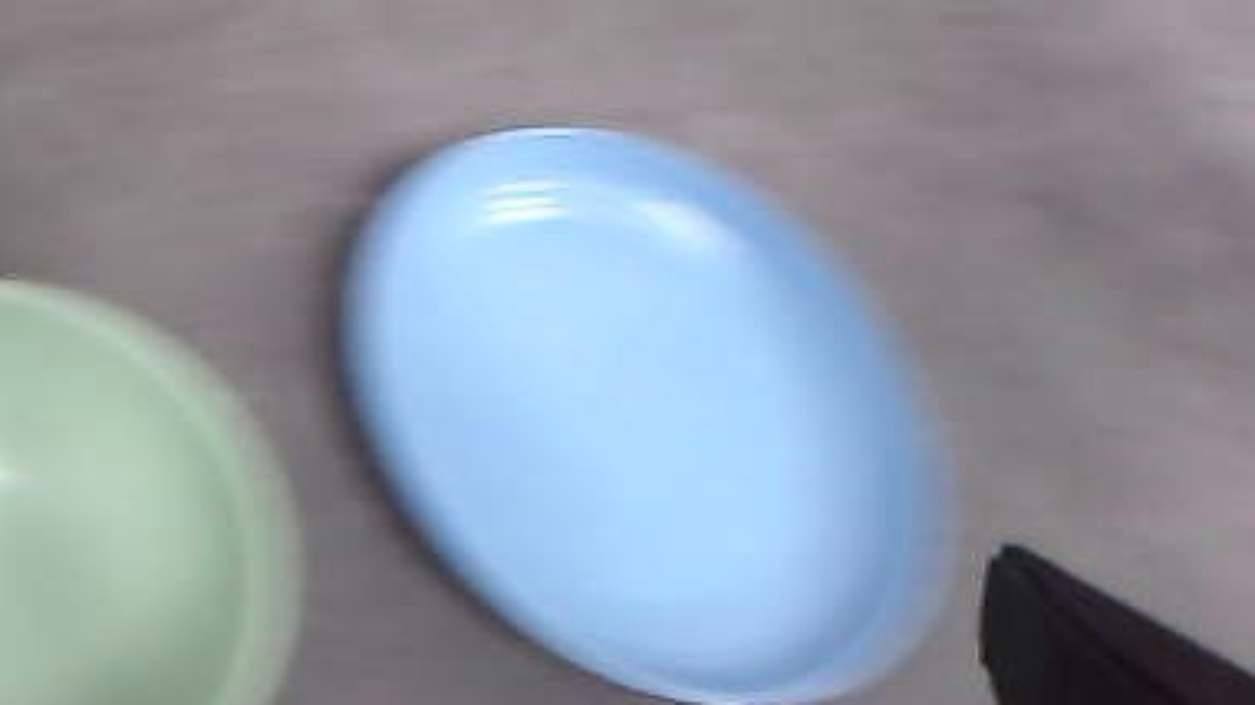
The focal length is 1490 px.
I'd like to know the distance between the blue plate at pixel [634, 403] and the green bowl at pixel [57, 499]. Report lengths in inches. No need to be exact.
8 inches
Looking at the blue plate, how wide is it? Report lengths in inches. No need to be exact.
8 inches
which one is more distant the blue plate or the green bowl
the blue plate
